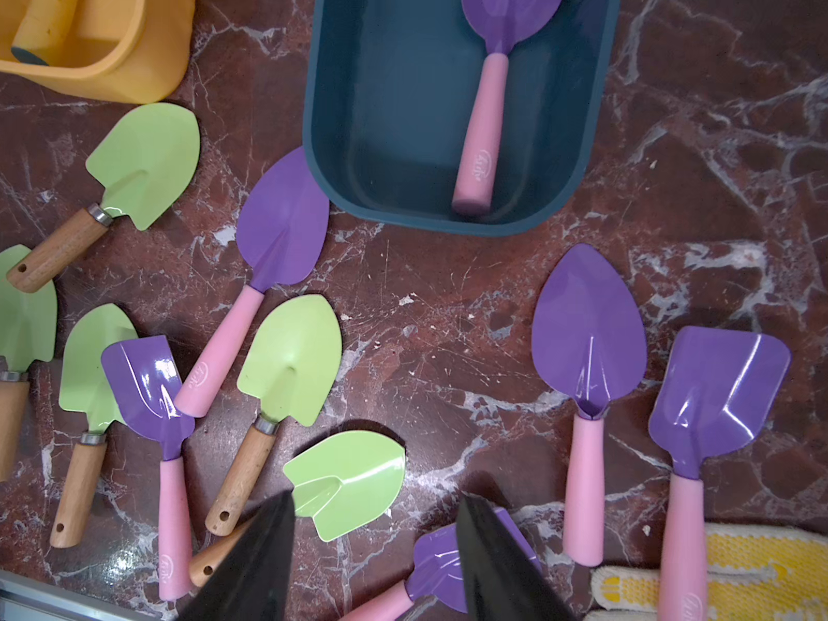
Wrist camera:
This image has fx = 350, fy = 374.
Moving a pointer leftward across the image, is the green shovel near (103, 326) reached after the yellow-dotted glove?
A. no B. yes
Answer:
B
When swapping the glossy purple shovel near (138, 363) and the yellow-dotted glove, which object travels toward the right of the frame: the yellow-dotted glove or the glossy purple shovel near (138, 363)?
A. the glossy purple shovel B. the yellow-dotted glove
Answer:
A
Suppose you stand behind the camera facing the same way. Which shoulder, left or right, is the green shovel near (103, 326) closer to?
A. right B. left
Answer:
B
